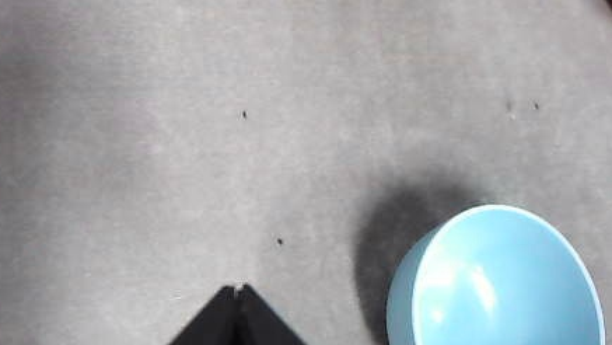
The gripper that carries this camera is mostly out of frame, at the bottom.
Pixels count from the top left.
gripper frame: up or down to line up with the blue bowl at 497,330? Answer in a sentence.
In the end effector's frame, pointing straight at the blue bowl at 497,330 requires the gripper to move down.

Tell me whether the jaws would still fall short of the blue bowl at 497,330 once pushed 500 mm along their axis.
nope

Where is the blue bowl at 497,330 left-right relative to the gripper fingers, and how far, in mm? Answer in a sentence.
Compared with the fingertips, the blue bowl at 497,330 sits off to the side by 151 mm to the right.

